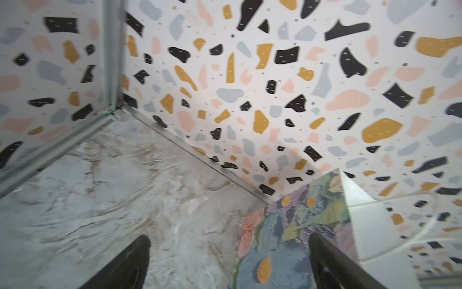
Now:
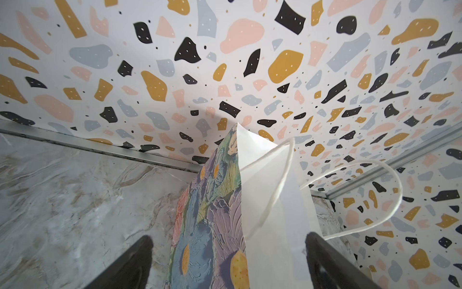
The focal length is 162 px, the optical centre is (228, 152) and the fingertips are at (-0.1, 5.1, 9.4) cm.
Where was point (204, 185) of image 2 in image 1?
[290, 211]
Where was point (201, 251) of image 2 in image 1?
[292, 264]
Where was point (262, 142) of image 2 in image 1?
[356, 191]
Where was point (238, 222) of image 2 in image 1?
[351, 247]
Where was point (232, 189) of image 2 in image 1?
[337, 220]
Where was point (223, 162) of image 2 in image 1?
[322, 196]
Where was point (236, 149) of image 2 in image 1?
[341, 188]
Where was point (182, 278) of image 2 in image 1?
[258, 285]
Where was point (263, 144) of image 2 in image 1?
[357, 193]
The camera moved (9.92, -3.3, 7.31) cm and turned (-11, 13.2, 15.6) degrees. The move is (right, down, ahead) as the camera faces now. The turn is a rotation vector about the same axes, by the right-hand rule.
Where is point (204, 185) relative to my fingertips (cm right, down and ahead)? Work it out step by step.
In image 1: (290, 211)
Lens distortion: small
With the camera's turn undone = (290, 211) rotated by (11, -13.2, -15.6) degrees = (257, 163)
Parallax in x = 257 − 204 = 53 px
Pixels from centre = 257 − 228 = 29 px
Depth = (focal length × move right − pixels from centre × move ahead) / parallax = (162 × 9.92 − 29 × 7.31) / 53 = (1607.04 − 211.99) / 53 = 1395.05 / 53 = 26.3 cm
Right of the camera ≈ -4.0 cm
Down from the camera ≈ 5.0 cm
From the fingertips = (right, down, depth) − fingertips = (-4.0, 5.0, 26.3) − (-0.1, 5.1, 9.4) = (-3.9, -0.1, 16.9) cm
Between the fingers? no
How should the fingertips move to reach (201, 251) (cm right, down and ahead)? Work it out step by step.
In image 1: (292, 264)
Lens distortion: small
With the camera's turn undone = (292, 264) rotated by (11, -13.2, -15.6) degrees = (267, 205)
Parallax in x = 267 − 201 = 66 px
Pixels from centre = 267 − 228 = 39 px
Depth = (focal length × move right − pixels from centre × move ahead) / parallax = (162 × 9.92 − 39 × 7.31) / 66 = (1607.04 − 285.09) / 66 = 1321.95 / 66 = 20.0 cm
Right of the camera ≈ -3.3 cm
Down from the camera ≈ 11.3 cm
From the fingertips = (right, down, depth) − fingertips = (-3.3, 11.3, 20.0) − (-0.1, 5.1, 9.4) = (-3.2, 6.2, 10.6) cm
Between the fingers? no
